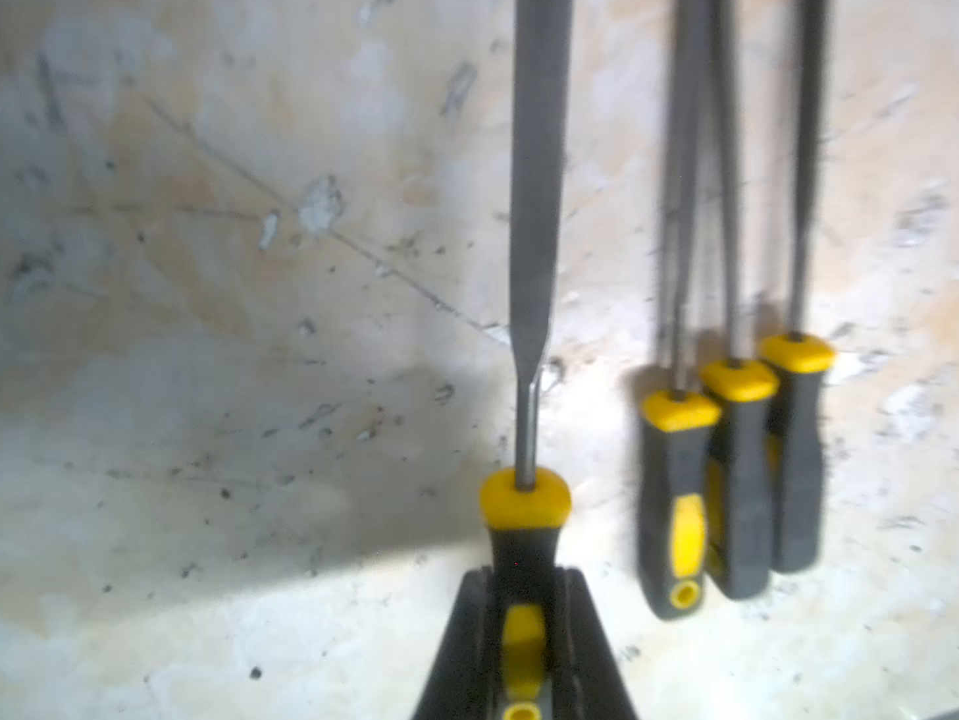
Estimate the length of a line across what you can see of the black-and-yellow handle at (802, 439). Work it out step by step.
Actual size ≈ 5.8 cm
Edges: (796, 338), (810, 565)
Size in pixels = √((810 − 796)² + (565 − 338)²) = 227 px
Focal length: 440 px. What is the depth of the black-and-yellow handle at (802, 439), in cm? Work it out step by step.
Distance = focal length × actual size ÷ size in pixels = 440 × 5.8 ÷ 227 = 11.2 cm
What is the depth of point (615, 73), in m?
0.09
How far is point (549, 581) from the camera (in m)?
0.08
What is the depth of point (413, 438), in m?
0.10
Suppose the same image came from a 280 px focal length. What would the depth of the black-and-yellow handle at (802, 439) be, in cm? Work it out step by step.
Distance = focal length × actual size ÷ size in pixels = 280 × 5.8 ÷ 227 = 7.2 cm
